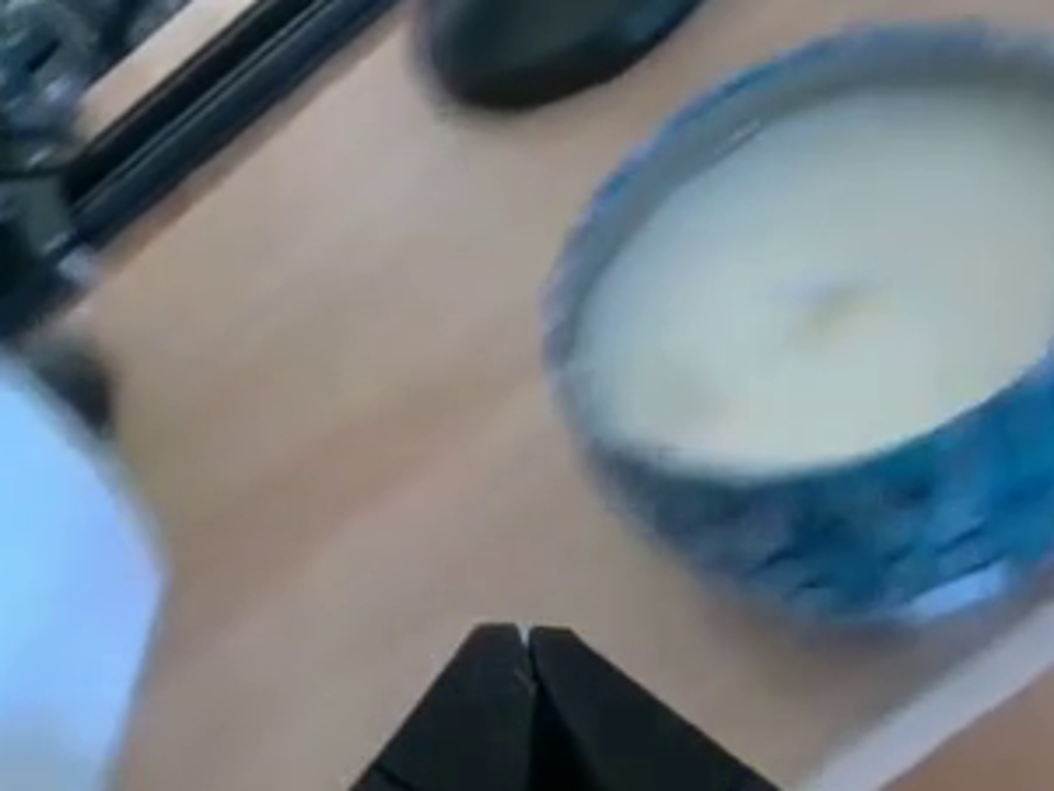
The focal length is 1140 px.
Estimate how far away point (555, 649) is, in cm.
10.1
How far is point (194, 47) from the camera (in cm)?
68.7
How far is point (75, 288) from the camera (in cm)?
60.4
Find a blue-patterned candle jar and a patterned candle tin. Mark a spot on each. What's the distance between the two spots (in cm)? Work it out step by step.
Blue-patterned candle jar: pixel (870, 302), depth ~ 11.0 cm
Patterned candle tin: pixel (877, 540), depth ~ 10.3 cm
Gap across the image ~ 2.3 cm
Depth gap = 11.0 - 10.3 = 0.7 cm
Straight-line distance = sqrt(gap across the image**2 + depth gap**2) = sqrt(2.3**2 + 0.7**2) = 2.4 cm
